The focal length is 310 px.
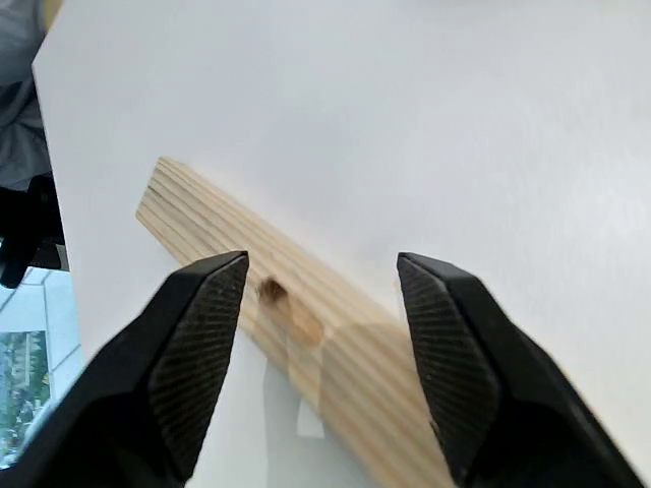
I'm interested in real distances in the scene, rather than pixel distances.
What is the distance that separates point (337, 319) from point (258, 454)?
0.229 ft

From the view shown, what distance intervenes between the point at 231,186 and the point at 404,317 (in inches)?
4.33

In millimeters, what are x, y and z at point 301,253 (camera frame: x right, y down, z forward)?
(-10, 0, 134)

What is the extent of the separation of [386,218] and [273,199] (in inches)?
2.27

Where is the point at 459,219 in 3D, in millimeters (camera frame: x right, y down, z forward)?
(47, -12, 108)

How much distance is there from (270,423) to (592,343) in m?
0.117

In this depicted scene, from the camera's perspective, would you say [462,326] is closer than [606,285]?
Yes

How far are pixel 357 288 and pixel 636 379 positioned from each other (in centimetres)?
8.5

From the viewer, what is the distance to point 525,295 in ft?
0.321

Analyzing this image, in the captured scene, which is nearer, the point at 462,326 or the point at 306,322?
the point at 462,326

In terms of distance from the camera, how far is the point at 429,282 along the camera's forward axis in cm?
7.6

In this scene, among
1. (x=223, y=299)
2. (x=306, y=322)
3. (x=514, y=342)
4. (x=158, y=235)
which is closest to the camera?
(x=514, y=342)

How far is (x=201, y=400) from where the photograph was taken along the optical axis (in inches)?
2.75

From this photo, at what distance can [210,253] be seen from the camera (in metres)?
0.149

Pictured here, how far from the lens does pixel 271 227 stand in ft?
0.478

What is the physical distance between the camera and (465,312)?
0.206 ft

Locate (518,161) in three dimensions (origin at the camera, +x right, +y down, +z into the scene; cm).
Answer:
(6.4, -3.1, 10.1)

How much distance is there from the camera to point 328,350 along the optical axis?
0.105 meters

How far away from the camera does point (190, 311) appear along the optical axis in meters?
0.064

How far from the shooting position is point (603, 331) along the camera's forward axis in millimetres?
88

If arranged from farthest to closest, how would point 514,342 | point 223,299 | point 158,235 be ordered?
point 158,235 → point 223,299 → point 514,342

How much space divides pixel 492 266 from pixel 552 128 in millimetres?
47

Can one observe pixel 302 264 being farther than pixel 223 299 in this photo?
Yes
